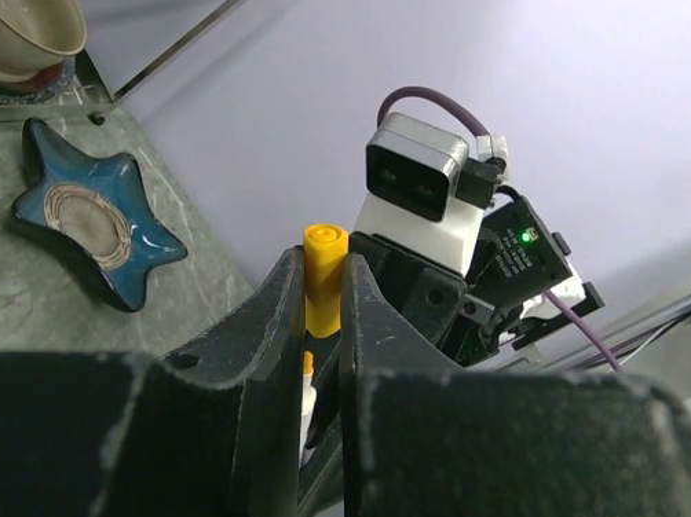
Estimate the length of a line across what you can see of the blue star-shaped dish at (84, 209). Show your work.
Physical span ~ 17.8 cm
Edges: (24, 150), (161, 264)
Apparent span = sqrt((161 - 24)**2 + (264 - 150)**2) = 178 px
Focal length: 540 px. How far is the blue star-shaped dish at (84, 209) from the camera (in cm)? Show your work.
Depth = focal length * physical span / apparent span = 540 * 17.8 / 178 = 54.0 cm
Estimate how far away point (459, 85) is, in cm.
76.1
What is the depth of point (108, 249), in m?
0.569
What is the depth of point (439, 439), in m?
0.031
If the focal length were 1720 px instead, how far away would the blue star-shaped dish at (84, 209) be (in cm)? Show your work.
Depth = focal length * physical span / apparent span = 1720 * 17.8 / 178 = 172.0 cm
